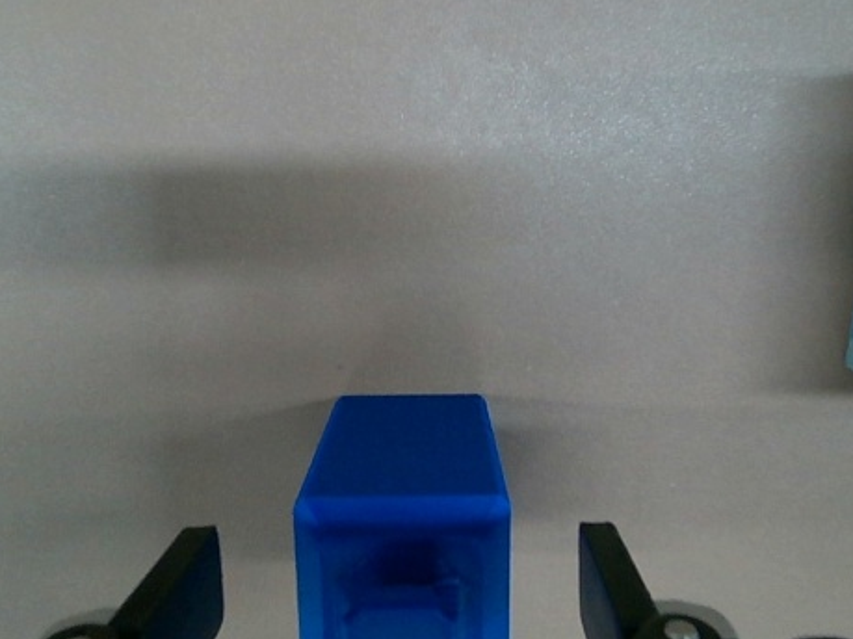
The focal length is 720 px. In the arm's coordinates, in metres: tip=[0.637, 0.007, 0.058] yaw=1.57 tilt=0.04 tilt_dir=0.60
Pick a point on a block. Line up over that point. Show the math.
Block: pixel (402, 513)
Spot straight below the gripper: (405, 529)
Gap right in the image ≈ 0.000 m
Gap up in the image ≈ 0.007 m
Image right, in the arm's axes = (cos(yaw), sin(yaw)) = (cos(1.57), sin(1.57)) = (0.001, 1.000)
Image up, in the arm's axes = (-sin(yaw), cos(yaw)) = (-1.000, 0.001)
Move = gap right × image right + gap up × image up = 0.000 × (0.001, 1.000) + 0.007 × (-1.000, 0.001) = (-0.007, 0.000) m
Target = tip + move = (0.637, 0.007) + (-0.007, 0.000) = (0.630, 0.007) m
Length of the move = √((-0.007)² + 0.000²) = 0.007 m
Lined up to begin with (within 0.02 m)? 0.007 < 0.02, so yes
